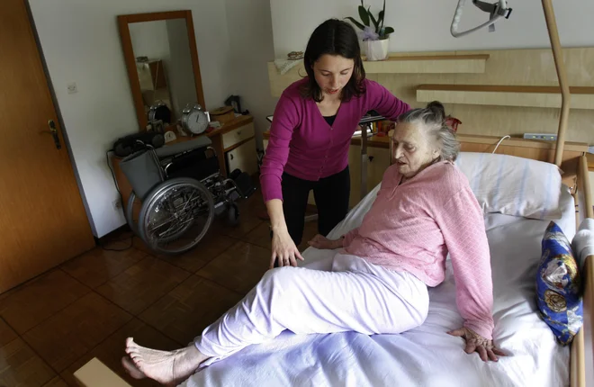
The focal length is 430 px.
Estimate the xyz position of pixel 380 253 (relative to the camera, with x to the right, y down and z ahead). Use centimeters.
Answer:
(27, 19, 136)

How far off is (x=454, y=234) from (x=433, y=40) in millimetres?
1594

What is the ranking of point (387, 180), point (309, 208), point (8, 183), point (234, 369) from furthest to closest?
point (309, 208)
point (8, 183)
point (387, 180)
point (234, 369)

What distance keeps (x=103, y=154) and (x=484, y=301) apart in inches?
102

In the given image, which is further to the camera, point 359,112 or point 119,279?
point 119,279

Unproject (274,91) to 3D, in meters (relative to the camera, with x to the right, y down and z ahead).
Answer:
(-0.17, -0.74, 3.08)

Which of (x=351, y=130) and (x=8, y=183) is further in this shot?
(x=8, y=183)

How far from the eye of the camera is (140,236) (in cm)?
252

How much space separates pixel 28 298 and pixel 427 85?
2674 millimetres

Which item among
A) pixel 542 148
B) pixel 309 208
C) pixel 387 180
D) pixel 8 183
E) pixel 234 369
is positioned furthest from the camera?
pixel 309 208

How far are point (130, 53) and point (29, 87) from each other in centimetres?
71

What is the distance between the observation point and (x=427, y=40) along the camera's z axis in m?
2.46

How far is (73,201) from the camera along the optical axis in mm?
2830

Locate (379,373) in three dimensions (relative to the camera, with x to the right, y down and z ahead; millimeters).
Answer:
(211, 462, 1088)

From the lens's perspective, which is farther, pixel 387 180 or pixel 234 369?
pixel 387 180

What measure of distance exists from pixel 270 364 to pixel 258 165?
294cm

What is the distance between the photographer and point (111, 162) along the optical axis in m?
2.95

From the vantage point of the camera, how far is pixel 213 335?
118 cm

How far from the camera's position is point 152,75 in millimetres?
3121

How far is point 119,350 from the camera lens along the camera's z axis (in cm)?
206

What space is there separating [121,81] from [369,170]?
5.97 ft

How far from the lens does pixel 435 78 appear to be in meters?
2.54

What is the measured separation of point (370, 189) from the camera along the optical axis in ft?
9.40
